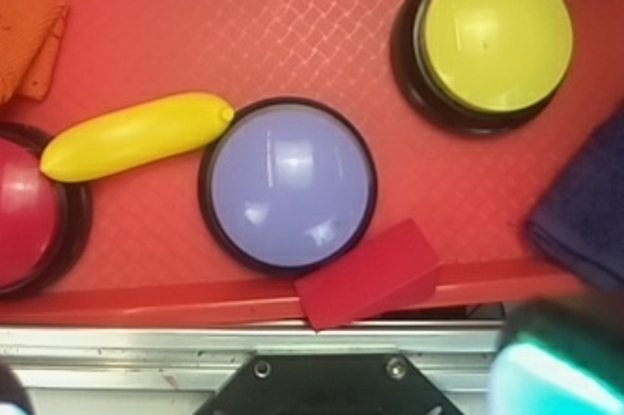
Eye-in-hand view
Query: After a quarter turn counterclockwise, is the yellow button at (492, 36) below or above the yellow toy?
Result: above
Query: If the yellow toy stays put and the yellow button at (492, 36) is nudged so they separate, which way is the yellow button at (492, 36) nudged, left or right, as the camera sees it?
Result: right
